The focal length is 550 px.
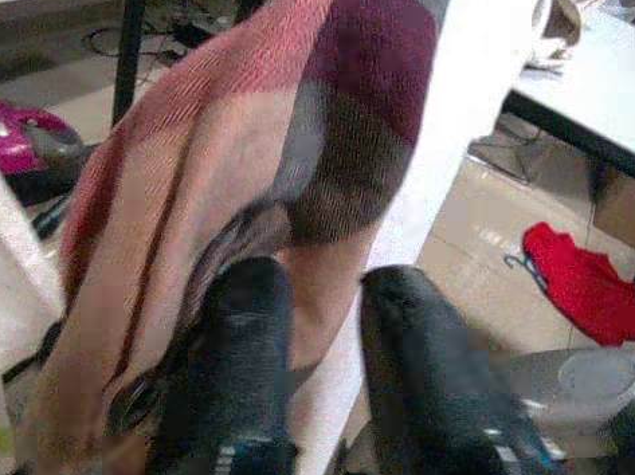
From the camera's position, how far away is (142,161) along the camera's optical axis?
0.224 ft

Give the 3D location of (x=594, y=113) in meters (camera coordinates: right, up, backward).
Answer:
(0.293, 0.132, -0.604)

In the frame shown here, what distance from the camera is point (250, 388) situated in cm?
6.4

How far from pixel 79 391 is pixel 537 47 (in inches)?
26.22

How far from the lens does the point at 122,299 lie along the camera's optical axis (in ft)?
0.227

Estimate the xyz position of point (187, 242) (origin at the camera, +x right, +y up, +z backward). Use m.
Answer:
(-0.017, -0.001, -0.071)

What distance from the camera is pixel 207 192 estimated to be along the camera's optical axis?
7.0 centimetres

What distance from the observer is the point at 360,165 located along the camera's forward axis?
9.6 centimetres

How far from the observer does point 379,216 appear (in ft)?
0.348

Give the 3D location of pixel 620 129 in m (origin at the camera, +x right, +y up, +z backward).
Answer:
(0.313, 0.112, -0.589)

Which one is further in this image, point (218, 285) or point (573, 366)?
point (573, 366)

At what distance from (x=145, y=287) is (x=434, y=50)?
6.0 centimetres

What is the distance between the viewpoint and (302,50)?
0.252ft

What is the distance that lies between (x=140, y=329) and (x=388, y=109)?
52mm

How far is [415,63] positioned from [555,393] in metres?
0.407

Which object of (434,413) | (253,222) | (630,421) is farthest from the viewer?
(630,421)

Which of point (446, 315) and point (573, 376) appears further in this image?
point (573, 376)

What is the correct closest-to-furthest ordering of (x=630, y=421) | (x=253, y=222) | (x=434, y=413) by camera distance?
(x=434, y=413) → (x=253, y=222) → (x=630, y=421)

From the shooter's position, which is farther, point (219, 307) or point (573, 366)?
point (573, 366)

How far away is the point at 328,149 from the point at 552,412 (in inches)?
15.91

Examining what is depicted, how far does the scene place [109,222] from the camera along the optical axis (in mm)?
70

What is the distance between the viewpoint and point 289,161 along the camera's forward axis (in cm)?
8.4
